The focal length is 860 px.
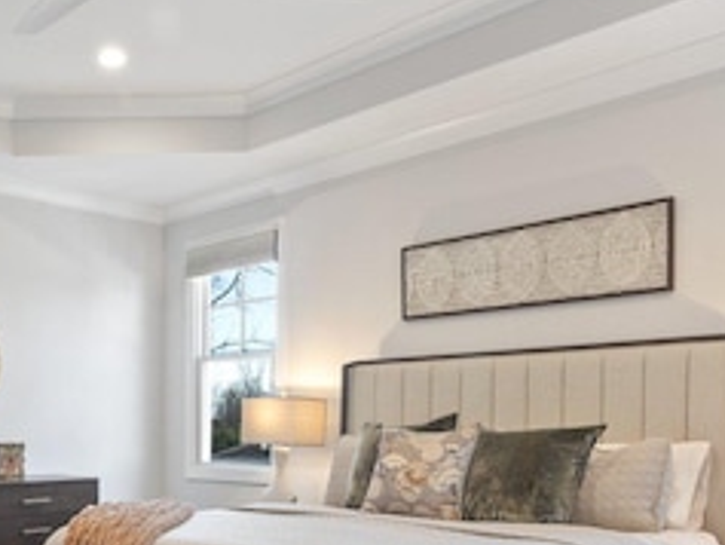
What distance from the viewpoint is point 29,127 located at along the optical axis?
490 centimetres

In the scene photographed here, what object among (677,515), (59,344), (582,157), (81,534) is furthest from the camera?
(59,344)

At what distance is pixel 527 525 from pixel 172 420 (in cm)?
338

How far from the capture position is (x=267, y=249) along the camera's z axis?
18.6 ft

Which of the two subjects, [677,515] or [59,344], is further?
[59,344]

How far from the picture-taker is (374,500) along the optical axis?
12.3ft

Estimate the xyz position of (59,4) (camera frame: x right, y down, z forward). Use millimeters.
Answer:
(-1040, -896, 2950)

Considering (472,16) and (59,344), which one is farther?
(59,344)

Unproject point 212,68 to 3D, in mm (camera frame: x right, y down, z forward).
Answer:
(-802, -1022, 4566)

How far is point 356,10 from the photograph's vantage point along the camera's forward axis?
4039 millimetres

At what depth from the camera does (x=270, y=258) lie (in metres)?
5.64

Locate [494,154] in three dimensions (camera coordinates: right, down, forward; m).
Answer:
(0.61, -0.56, 4.67)

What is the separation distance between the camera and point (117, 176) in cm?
540

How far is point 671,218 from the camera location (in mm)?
4095

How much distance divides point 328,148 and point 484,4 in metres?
1.33

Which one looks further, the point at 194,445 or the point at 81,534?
the point at 194,445

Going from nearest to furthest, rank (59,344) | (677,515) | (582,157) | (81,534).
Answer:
(81,534) → (677,515) → (582,157) → (59,344)

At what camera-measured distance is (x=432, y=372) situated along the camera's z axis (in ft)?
15.0

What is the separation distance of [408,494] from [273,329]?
2203 mm

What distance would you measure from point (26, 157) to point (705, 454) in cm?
379

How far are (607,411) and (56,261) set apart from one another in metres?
3.56

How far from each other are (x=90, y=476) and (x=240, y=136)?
7.94 feet

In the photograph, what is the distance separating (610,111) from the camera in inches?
170
